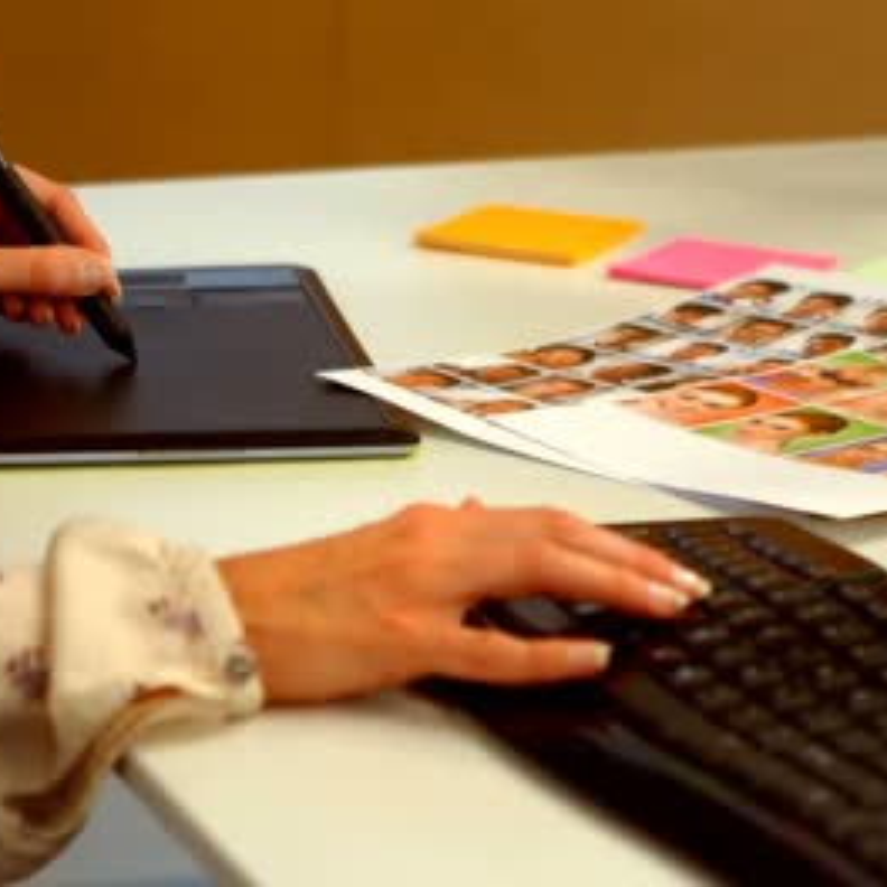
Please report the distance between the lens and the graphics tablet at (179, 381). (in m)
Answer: 1.518 metres
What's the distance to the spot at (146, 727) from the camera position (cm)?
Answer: 122.7 centimetres
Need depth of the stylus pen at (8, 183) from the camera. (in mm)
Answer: 1579 millimetres
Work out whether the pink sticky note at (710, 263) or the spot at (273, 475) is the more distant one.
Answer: the pink sticky note at (710, 263)
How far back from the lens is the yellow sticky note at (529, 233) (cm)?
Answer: 176.0 centimetres
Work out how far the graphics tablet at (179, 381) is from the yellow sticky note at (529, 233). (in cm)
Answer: 28.6 centimetres
